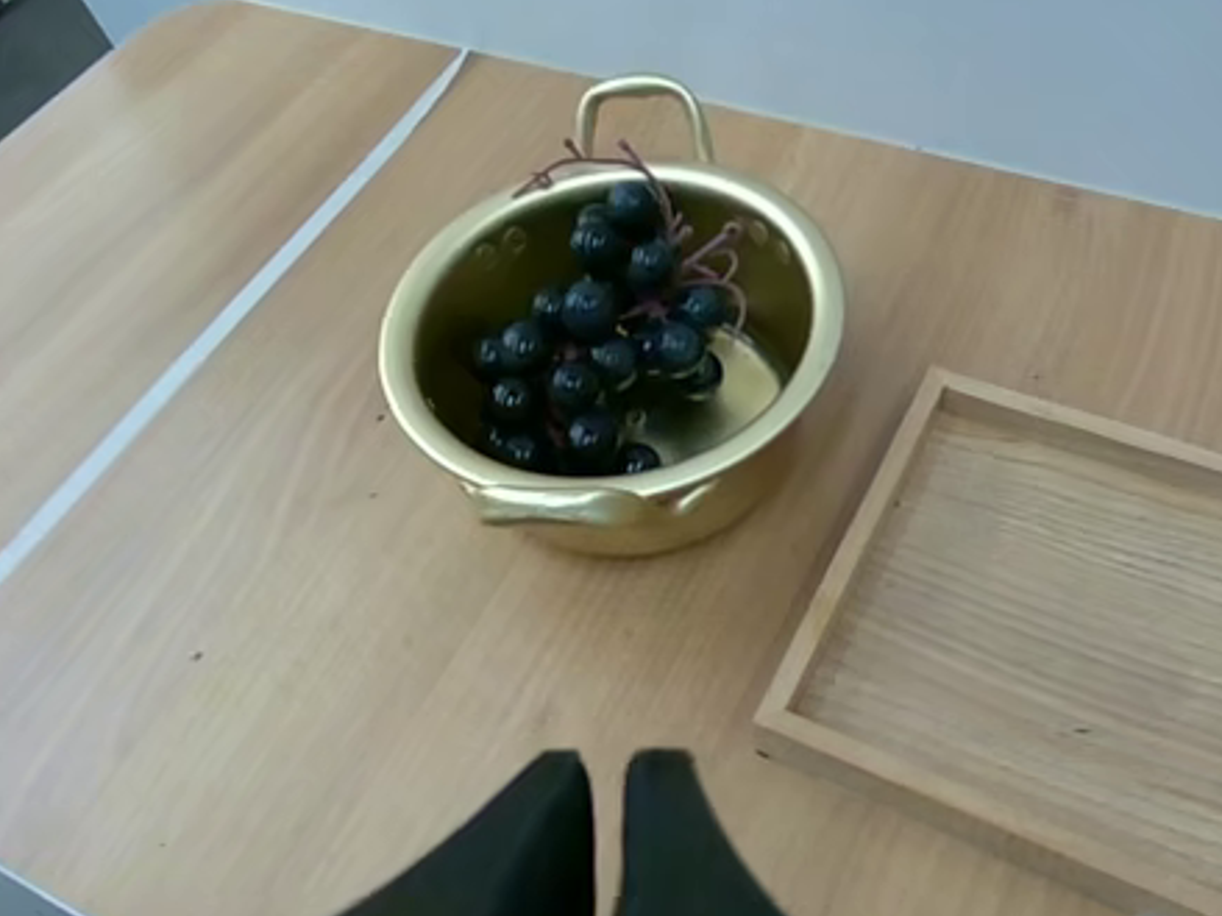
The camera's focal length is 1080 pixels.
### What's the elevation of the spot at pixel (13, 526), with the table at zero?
It's 0 in up.

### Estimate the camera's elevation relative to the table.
The camera is at 14 in.

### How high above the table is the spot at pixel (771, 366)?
It's 1 in up.

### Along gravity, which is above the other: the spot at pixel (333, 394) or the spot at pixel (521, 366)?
It's the spot at pixel (521, 366).

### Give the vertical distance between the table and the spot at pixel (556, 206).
Its height is 3 in.

